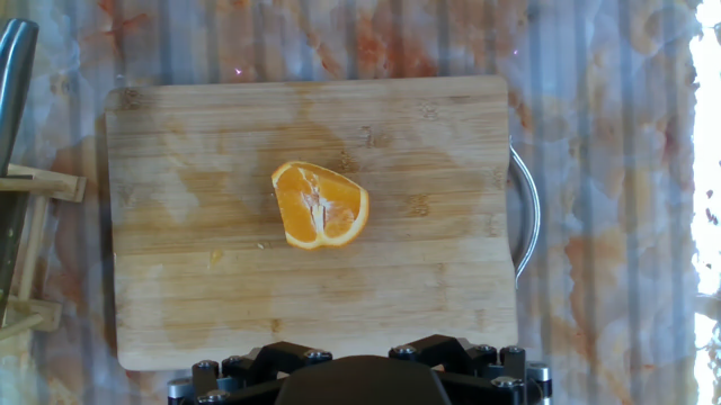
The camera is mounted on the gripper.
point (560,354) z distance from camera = 447 mm
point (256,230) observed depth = 422 mm
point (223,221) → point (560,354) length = 312 mm
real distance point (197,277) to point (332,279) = 111 mm
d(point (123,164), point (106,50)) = 102 mm
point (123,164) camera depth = 418 mm
